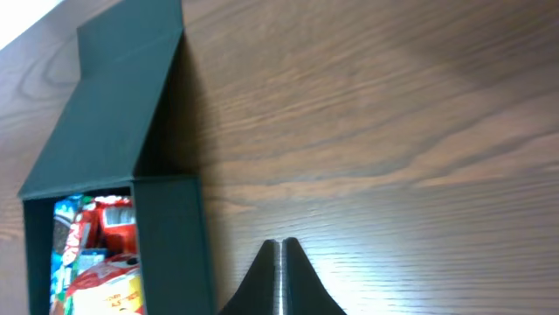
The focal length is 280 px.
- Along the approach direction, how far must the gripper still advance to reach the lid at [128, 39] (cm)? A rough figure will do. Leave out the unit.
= 32
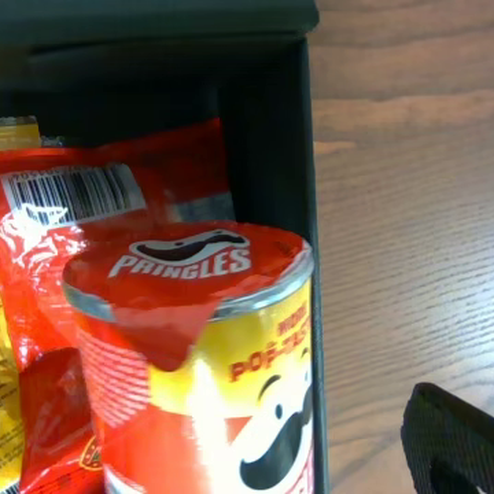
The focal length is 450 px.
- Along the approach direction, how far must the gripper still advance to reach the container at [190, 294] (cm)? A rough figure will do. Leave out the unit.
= 2
